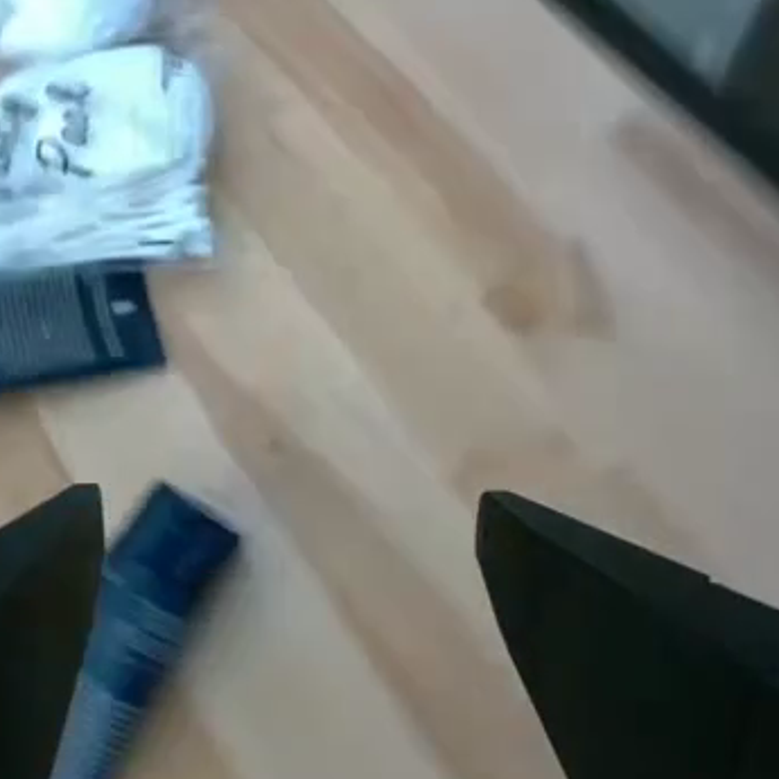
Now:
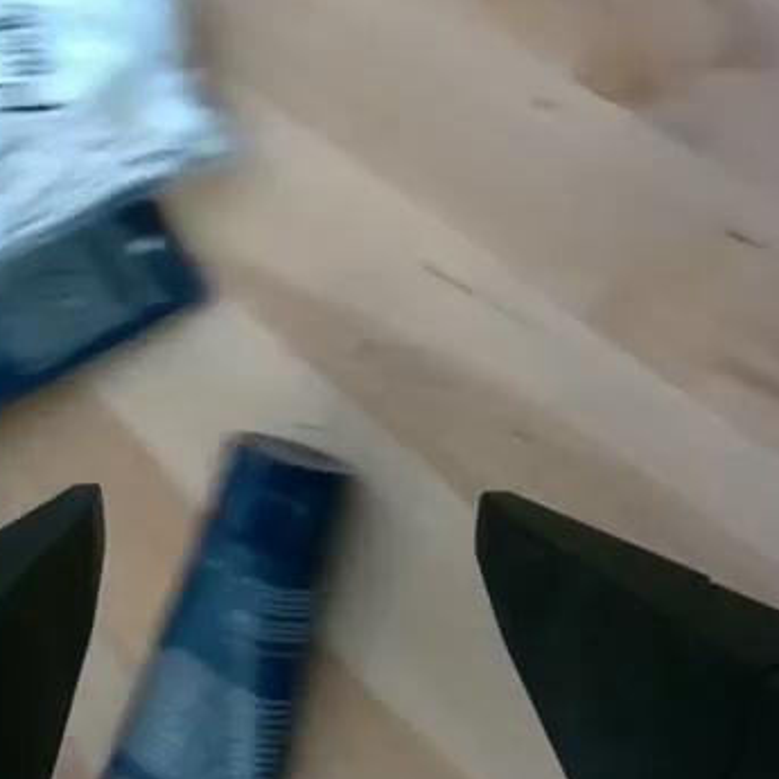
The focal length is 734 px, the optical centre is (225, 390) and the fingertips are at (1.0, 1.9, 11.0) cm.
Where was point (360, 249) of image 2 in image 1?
[292, 366]
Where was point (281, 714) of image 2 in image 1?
[127, 718]
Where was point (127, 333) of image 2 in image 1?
[88, 372]
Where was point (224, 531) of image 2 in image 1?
[130, 553]
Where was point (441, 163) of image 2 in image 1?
[370, 323]
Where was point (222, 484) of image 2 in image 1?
[137, 512]
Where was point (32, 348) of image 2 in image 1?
[6, 359]
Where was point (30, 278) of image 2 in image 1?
[20, 302]
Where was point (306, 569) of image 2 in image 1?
[186, 601]
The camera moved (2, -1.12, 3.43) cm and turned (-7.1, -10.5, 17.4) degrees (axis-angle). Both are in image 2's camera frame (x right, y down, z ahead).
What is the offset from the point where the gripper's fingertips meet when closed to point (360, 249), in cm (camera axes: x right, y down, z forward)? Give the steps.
Same point in image 1: (292, 366)
Lens distortion: small
Without the rotation = (292, 366) rotated by (7.1, 10.5, -17.4) degrees = (406, 232)
Parallax in x = 406 - 360 = 46 px
Pixels from centre = 406 - 225 = 181 px
Depth = (focal length * move right - pixels from centre * move ahead) / parallax = (734 * 2 - 181 * 3.43) / 46 = (1468 - 620.83) / 46 = 847.17 / 46 = 18.4 cm
Right of the camera = (x - centre x) * depth / focal length = (360 - 225) * 18.4 / 734 = 3.4 cm
Down from the camera = (y - centre y) * depth / focal length = (249 - 390) * 18.4 / 734 = -3.5 cm
Offset = (right, down, depth) - fingertips = (3.4, -3.5, 18.4) - (1.0, 1.9, 11.0) = (2.4, -5.4, 7.4) cm
Would closing now pinch that exact spot? no
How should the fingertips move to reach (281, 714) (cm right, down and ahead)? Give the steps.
Same point in image 1: (127, 718)
Lens distortion: small
Without the rotation = (127, 718) rotated by (7.1, 10.5, -17.4) degrees = (346, 610)
Parallax in y = 610 - 714 = -104 px
Pixels from centre = 610 - 390 = 220 px
Depth = (focal length * move down - pixels from centre * move ahead) / parallax = (734 * (-1.12) - 220 * 3.43) / (-104) = (-822.08 - 754.6) / (-104) = -1576.68 / (-104) = 15.2 cm
Right of the camera = (x - centre x) * depth / focal length = (281 - 225) * 15.2 / 734 = 1.2 cm
Down from the camera = (y - centre y) * depth / focal length = (714 - 390) * 15.2 / 734 = 6.7 cm
Offset = (right, down, depth) - fingertips = (1.2, 6.7, 15.2) - (1.0, 1.9, 11.0) = (0.2, 4.8, 4.2) cm
Would closing now pinch that exact spot? no
